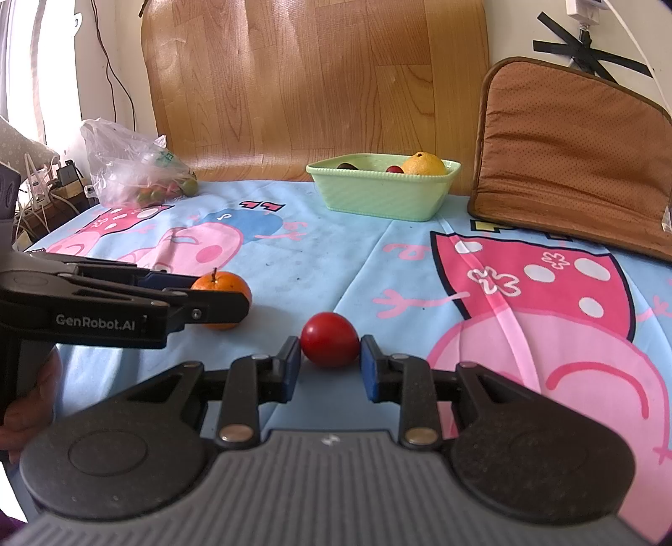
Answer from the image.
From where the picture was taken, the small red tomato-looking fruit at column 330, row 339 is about 0.14 m away.
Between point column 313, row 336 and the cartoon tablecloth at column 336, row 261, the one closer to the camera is point column 313, row 336.
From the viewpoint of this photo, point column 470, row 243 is 0.27 m away.
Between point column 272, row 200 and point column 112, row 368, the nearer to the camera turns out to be point column 112, row 368.
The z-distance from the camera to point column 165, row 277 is 0.19 m.
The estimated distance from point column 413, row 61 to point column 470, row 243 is 0.31 m.
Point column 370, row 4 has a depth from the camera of 0.34 m.
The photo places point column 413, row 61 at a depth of 0.38 m.
